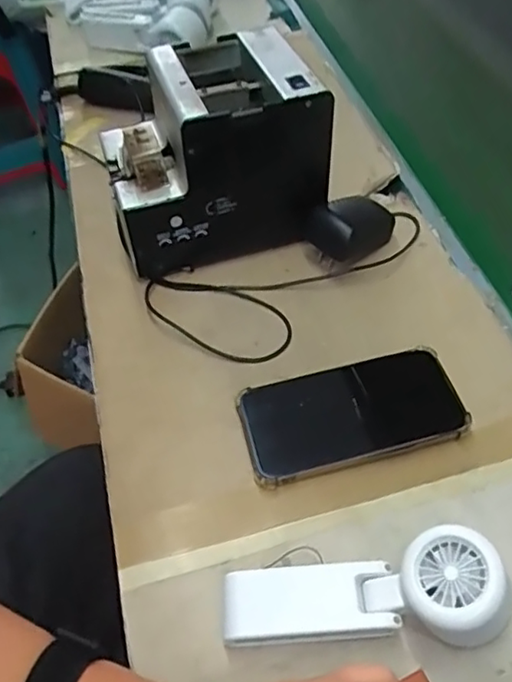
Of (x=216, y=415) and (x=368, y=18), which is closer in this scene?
(x=216, y=415)

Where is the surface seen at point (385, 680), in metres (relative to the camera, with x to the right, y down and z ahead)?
(0.064, 0.168, 0.299)

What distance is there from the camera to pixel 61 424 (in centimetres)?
97.0

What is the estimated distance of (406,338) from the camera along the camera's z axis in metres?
0.492

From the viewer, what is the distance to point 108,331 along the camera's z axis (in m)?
0.526

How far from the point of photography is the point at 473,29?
3.062 feet

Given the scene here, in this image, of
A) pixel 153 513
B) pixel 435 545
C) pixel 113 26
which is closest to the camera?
pixel 435 545

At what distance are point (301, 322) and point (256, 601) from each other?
9.32 inches

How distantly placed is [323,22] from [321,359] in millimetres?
681

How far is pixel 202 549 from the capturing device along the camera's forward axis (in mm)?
402

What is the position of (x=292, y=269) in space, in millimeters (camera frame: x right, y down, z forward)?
(34, -68, 572)

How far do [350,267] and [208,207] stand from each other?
141 mm

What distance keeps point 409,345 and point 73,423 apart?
63.7cm

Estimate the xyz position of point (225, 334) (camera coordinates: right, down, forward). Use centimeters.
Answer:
(-2.6, -0.6, 52.0)

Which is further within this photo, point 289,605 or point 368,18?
point 368,18

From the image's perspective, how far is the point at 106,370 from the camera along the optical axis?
0.493m

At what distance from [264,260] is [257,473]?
0.226 m

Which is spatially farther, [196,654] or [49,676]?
[196,654]

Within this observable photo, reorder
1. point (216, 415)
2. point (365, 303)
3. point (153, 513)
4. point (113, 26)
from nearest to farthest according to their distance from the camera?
point (153, 513) < point (216, 415) < point (365, 303) < point (113, 26)

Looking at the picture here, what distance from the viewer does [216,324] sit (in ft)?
1.728

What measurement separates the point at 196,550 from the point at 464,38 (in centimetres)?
88.3

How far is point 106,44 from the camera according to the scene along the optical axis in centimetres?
87.8

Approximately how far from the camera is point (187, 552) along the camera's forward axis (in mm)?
401
